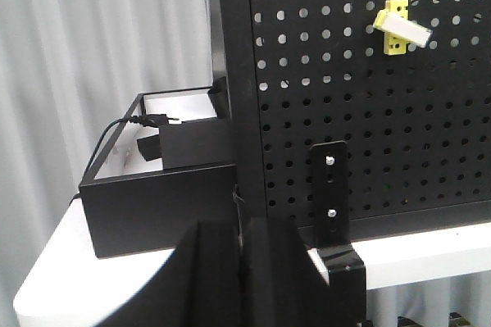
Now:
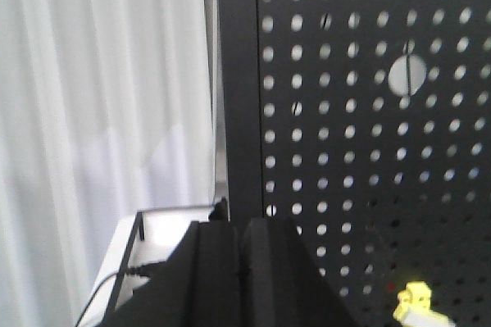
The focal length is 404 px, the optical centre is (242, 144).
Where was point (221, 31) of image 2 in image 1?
out of view
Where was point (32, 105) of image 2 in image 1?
[30, 20]
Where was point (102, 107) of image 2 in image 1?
[98, 20]
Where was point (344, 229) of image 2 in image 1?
out of view
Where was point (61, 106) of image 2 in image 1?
[58, 16]
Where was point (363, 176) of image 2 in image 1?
out of view
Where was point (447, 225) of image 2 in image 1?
out of view
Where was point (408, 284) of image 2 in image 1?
[387, 1]
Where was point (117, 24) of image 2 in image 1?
out of view
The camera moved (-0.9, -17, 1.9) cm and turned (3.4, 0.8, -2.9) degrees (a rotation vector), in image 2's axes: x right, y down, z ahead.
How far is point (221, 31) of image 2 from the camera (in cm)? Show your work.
In image 1: out of view, so can't triangulate
Depth by eye: about 22.4 cm
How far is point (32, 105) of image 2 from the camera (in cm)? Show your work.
In image 1: (30, 20)
Lens distortion: small
Corrected for the turn = (30, 20) rotated by (-3.4, -0.8, 2.9) degrees = (32, 34)
Disparity in y = 34 - 105 = -71 px
Pixels from centre = 34 - 144 = -110 px
Depth = (focal length * move down - pixels from centre * move ahead) / disparity = (404 * (-17) - (-110) * 1.9) / (-71) = (-6868 - (-209)) / (-71) = -6659 / (-71) = 93.8 cm
